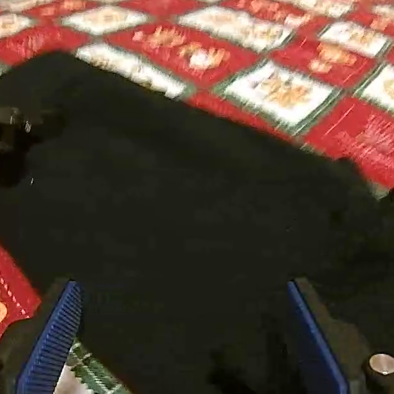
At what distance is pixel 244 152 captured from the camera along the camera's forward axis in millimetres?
224

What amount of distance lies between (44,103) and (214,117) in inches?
4.67

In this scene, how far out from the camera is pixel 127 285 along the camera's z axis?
171 mm

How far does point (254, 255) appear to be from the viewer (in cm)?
18.1

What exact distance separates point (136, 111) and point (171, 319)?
0.474 feet

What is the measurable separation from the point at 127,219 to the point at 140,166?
0.039m

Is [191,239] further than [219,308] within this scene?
Yes

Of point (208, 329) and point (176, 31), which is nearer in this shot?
point (208, 329)

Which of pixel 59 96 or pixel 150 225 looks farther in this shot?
pixel 59 96

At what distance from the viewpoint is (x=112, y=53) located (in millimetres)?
358

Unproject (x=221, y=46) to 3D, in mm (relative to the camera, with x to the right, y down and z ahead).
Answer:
(26, -152, 378)

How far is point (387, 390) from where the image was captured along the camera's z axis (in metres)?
0.066

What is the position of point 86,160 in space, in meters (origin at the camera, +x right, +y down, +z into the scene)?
(-0.065, -0.021, 0.226)

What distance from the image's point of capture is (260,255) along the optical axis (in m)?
0.181

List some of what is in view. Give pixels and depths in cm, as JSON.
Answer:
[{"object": "pants", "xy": [187, 200], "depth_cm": 20.5}]

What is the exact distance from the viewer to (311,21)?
452 mm

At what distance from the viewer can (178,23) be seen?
16.74 inches

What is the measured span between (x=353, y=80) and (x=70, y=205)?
0.280m
